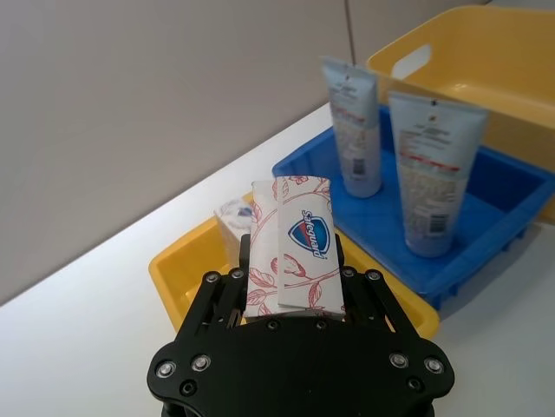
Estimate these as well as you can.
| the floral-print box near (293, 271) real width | 1.4 inches |
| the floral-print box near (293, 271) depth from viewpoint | 5.2 inches |
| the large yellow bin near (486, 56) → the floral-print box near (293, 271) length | 19.9 inches |
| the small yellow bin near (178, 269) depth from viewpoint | 14.7 inches |
